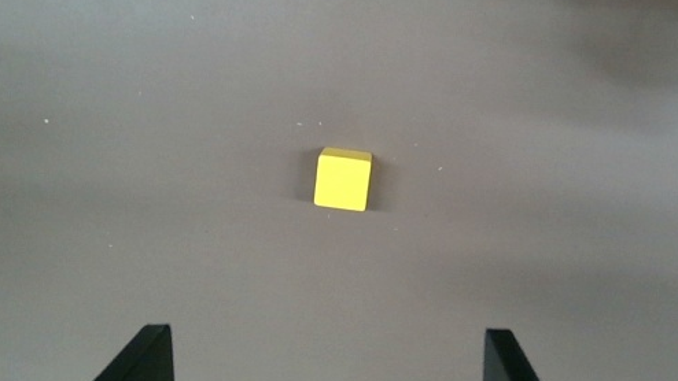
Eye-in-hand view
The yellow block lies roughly 13.5in from the fingertips.
